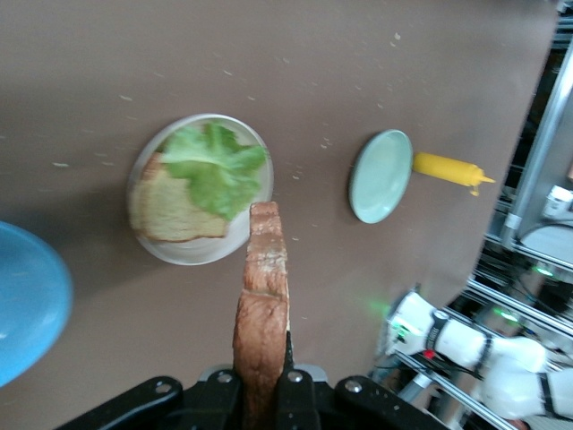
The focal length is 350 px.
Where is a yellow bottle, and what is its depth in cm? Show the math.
Location: (464, 174)
Opposite edges: (449, 181), (458, 160)
Span in pixels = √((458 - 449)² + (181 - 160)²) = 23 px
True span ≈ 4.7 cm
Depth = focal length · true span / span in pixels = 350 · 4.7 / 23 = 71.5 cm
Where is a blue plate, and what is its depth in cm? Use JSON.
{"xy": [34, 277], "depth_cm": 34.9}
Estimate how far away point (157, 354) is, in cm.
50.5
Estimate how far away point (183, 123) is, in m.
0.397
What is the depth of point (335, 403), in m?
0.107
